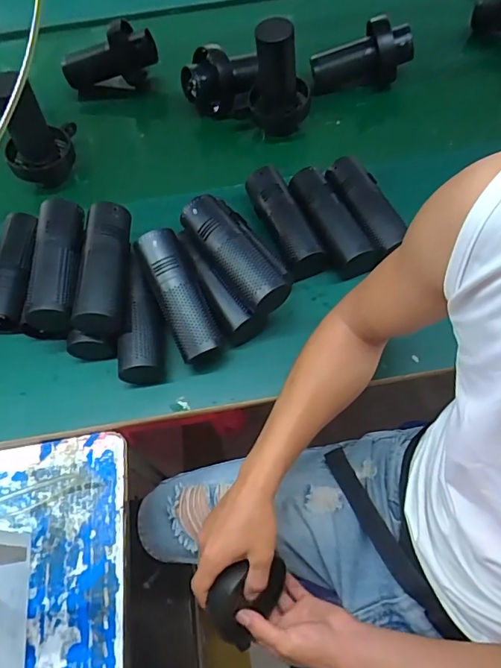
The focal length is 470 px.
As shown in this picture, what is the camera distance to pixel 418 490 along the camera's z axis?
493 millimetres

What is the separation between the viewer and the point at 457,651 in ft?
1.48

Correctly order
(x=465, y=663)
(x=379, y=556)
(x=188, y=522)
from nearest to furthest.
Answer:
(x=465, y=663)
(x=379, y=556)
(x=188, y=522)

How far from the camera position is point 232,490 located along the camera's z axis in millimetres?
498

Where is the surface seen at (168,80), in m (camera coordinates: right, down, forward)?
(-0.176, -0.540, 1.011)

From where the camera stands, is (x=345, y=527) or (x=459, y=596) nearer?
(x=459, y=596)

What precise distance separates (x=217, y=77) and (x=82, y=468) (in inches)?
24.32

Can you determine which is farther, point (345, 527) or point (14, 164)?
point (14, 164)

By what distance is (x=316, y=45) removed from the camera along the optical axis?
1.01 metres

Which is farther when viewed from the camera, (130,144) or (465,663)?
(130,144)

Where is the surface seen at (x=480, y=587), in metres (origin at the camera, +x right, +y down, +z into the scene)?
(0.210, 0.231, 0.432)

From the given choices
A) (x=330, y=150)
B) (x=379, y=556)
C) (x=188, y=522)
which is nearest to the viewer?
(x=379, y=556)

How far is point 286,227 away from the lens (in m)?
0.62

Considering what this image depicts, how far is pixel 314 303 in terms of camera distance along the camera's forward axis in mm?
630

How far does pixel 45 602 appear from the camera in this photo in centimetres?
50.2

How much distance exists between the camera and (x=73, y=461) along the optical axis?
0.57 meters

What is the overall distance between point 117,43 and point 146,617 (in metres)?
0.97

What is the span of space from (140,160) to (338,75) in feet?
1.21

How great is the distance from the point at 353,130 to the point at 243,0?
0.41 metres

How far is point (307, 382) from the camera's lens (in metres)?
0.52

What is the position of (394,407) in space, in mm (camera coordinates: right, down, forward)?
(245, 125, 805)

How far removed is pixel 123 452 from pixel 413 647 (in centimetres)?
36.6

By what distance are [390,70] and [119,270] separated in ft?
1.90
